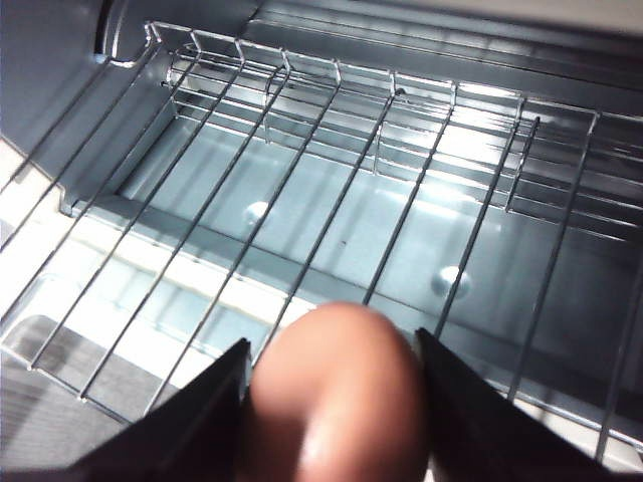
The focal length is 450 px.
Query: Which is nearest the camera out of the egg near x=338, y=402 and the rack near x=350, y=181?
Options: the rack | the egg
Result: the egg
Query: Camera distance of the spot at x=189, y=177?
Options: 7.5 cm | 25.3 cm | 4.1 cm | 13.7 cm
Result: 25.3 cm
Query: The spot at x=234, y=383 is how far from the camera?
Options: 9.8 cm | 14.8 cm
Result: 9.8 cm
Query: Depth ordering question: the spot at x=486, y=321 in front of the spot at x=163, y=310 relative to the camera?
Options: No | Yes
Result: Yes
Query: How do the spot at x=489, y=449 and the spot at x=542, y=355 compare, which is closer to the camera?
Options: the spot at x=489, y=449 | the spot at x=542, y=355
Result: the spot at x=489, y=449
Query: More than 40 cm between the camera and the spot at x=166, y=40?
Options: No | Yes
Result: No
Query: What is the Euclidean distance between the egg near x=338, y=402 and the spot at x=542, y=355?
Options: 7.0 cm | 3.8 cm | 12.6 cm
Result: 12.6 cm
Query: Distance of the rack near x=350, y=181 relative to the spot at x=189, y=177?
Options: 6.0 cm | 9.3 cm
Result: 9.3 cm
